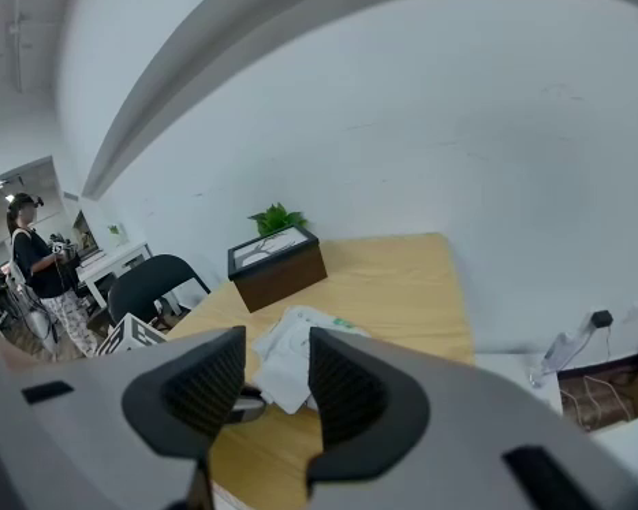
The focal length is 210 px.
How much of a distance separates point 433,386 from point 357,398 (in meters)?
0.031

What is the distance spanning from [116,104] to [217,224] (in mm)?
757

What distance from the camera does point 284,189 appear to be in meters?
0.644

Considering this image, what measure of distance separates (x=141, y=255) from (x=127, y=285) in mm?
914

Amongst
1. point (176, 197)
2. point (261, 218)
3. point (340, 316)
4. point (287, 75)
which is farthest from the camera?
point (176, 197)

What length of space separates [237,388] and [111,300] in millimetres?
992

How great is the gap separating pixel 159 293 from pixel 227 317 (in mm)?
660

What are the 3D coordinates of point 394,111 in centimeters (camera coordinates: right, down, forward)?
(19.5, -33.4, 42.5)

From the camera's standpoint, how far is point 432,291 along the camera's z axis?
38.7cm

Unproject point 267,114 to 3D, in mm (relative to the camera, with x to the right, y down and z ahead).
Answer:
(-143, -424, 520)

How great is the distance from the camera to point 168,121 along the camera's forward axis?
640mm

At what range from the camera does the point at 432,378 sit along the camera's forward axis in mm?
67

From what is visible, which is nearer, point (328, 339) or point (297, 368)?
point (328, 339)

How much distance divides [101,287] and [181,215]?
2.011 m

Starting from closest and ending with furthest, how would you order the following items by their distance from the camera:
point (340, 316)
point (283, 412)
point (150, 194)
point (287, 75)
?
1. point (283, 412)
2. point (340, 316)
3. point (287, 75)
4. point (150, 194)

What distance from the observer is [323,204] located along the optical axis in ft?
2.061

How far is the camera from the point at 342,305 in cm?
41.9

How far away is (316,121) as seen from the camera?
0.494m

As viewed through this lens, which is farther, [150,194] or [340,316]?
[150,194]

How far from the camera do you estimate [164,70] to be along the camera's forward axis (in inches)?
16.85

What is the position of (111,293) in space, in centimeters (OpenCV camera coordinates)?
(-88.4, 20.3, 62.3)

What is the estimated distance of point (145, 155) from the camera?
0.811m

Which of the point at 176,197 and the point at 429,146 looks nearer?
the point at 429,146
